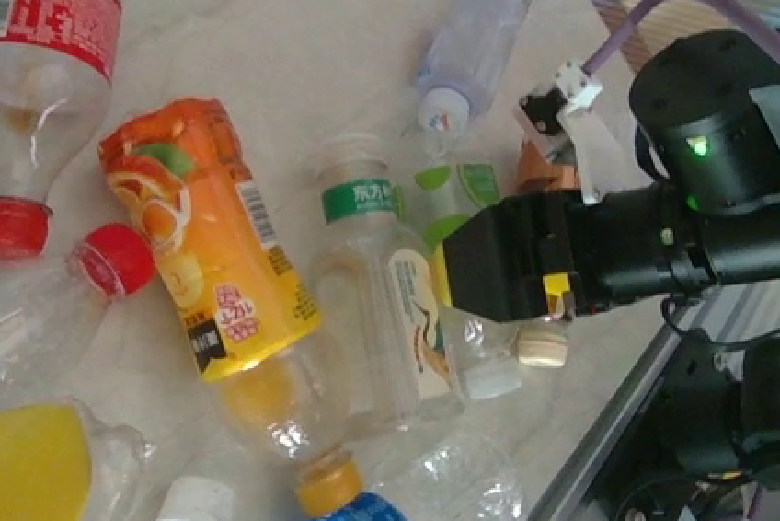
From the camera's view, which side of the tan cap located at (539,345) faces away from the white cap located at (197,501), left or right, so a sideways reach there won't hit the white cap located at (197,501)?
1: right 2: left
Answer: 1: right
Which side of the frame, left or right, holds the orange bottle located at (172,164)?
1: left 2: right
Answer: 1: left
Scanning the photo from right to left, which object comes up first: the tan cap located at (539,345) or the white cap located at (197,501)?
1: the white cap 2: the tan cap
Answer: 2: the tan cap
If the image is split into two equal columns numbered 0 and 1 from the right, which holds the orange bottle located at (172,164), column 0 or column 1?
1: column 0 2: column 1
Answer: 2: column 1
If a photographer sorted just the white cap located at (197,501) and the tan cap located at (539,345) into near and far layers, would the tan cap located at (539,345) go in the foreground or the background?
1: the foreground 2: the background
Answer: 2: the background
